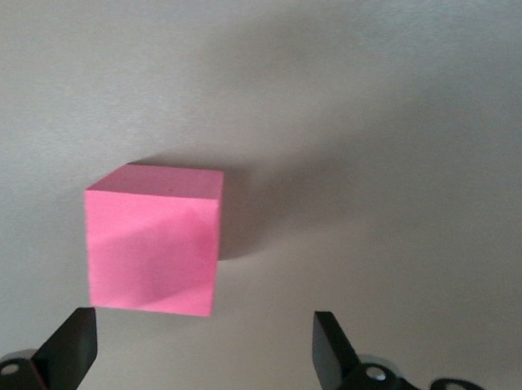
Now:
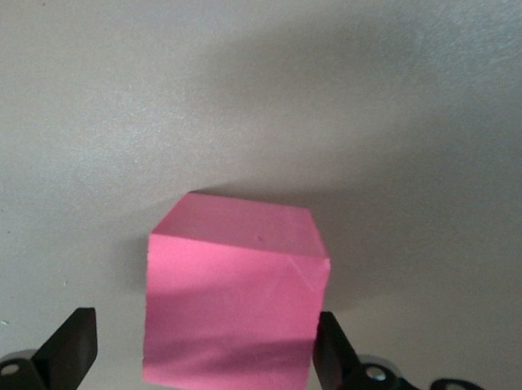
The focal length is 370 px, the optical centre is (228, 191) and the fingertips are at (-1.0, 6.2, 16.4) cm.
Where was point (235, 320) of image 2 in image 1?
[153, 250]
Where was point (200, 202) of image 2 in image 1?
[132, 170]
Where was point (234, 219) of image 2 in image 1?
[156, 180]
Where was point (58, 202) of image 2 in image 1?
[19, 179]
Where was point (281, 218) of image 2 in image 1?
[194, 177]
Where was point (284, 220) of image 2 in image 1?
[196, 178]
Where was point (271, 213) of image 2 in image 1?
[187, 175]
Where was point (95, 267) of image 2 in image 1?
[56, 232]
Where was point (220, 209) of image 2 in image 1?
[147, 173]
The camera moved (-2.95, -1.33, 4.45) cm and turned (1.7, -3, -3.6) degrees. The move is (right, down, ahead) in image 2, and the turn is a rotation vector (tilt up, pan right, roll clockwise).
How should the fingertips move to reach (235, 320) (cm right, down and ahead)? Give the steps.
In image 1: (153, 250)
Lens distortion: small
With the camera's turn undone = (153, 250) rotated by (-1.7, 3, 3.6) degrees = (169, 256)
Disparity in x = 169 − 235 = -66 px
Pixels from centre = 169 − 228 = -59 px
Depth = (focal length × move right − pixels from centre × move ahead) / disparity = (370 × (-2.95) − (-59) × 4.45) / (-66) = (-1091.5 − (-262.55)) / (-66) = -828.95 / (-66) = 12.6 cm
Right of the camera = (x − centre x) × depth / focal length = (235 − 228) × 12.6 / 370 = 0.2 cm
Down from the camera = (y − centre y) × depth / focal length = (320 − 191) × 12.6 / 370 = 4.4 cm
From the fingertips = (right, down, depth) − fingertips = (0.2, 4.4, 12.6) − (-1.0, 6.2, 16.4) = (1.2, -1.8, -3.8) cm
Between the fingers? no
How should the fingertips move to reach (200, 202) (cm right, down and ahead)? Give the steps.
In image 1: (132, 170)
Lens distortion: small
With the camera's turn undone = (132, 170) rotated by (-1.7, 3, 3.6) degrees = (154, 176)
Disparity in x = 154 − 200 = -46 px
Pixels from centre = 154 − 228 = -74 px
Depth = (focal length × move right − pixels from centre × move ahead) / disparity = (370 × (-2.95) − (-74) × 4.45) / (-46) = (-1091.5 − (-329.3)) / (-46) = -762.2 / (-46) = 16.6 cm
Right of the camera = (x − centre x) × depth / focal length = (200 − 228) × 16.6 / 370 = -1.3 cm
Down from the camera = (y − centre y) × depth / focal length = (202 − 191) × 16.6 / 370 = 0.5 cm
From the fingertips = (right, down, depth) − fingertips = (-1.3, 0.5, 16.6) − (-1.0, 6.2, 16.4) = (-0.3, -5.7, 0.2) cm
Between the fingers? no
